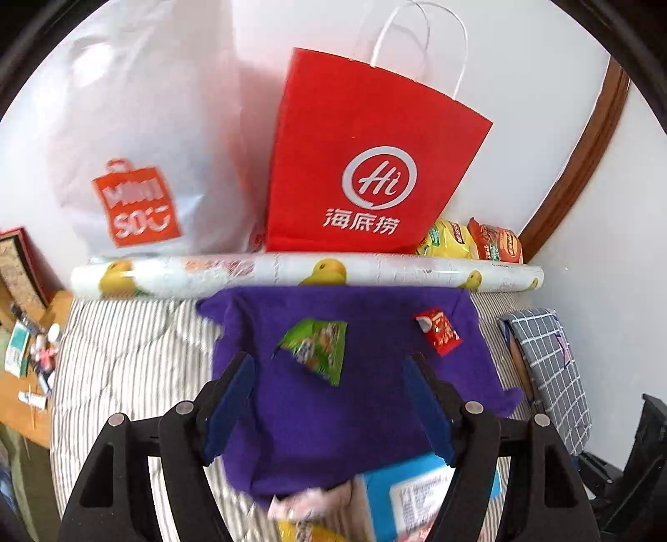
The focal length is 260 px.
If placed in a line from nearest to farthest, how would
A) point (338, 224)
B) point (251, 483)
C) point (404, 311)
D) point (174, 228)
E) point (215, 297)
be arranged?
1. point (251, 483)
2. point (174, 228)
3. point (215, 297)
4. point (338, 224)
5. point (404, 311)

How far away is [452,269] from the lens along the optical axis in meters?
0.351

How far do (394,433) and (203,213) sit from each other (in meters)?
0.308

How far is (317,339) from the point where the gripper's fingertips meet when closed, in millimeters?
108

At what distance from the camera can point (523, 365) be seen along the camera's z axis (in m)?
0.333

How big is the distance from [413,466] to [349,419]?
0.089 metres

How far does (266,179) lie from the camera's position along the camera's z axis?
0.328m

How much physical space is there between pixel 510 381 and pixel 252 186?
48.8 centimetres

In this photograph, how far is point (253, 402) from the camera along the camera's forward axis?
0.741ft

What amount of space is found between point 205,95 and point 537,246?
2.679 feet

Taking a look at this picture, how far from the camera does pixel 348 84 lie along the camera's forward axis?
0.166 m

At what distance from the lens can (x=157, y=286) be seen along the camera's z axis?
0.777 feet

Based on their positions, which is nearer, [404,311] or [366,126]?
[366,126]

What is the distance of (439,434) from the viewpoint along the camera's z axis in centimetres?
7.0

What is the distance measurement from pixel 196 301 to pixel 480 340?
0.389 metres

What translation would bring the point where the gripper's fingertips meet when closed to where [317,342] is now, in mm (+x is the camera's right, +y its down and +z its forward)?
(-11, 14, 106)

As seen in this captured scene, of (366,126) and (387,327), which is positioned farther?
(387,327)

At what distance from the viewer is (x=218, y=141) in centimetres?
18.3

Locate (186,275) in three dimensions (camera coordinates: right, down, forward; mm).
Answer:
(-152, -15, 242)

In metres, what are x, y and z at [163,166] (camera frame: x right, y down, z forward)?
(-0.140, -0.104, 0.164)

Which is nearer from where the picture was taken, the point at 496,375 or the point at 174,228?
the point at 174,228

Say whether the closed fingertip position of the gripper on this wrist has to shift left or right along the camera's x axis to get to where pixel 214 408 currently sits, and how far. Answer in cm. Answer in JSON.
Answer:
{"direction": "left", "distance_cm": 3.7}

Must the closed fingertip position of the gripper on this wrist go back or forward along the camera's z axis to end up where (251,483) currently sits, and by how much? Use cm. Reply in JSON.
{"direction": "forward", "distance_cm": 2.4}

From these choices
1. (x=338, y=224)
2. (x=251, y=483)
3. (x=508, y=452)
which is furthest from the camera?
(x=338, y=224)

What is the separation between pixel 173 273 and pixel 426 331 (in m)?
0.322

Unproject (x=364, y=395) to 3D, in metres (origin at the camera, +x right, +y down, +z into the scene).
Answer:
(0.039, 0.117, 0.266)

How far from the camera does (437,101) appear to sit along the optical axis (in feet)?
0.601
